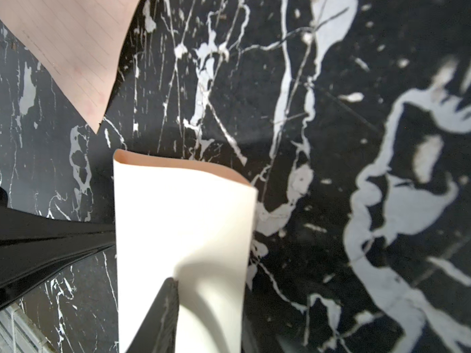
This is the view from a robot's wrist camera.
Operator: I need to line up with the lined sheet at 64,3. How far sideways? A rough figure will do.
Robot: Left by 9 centimeters
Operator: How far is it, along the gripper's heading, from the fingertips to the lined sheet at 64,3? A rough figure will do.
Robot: 11 centimeters
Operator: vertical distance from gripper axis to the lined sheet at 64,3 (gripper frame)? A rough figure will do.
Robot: Up by 11 centimeters
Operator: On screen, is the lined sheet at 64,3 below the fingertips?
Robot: No
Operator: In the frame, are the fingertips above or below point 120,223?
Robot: Below
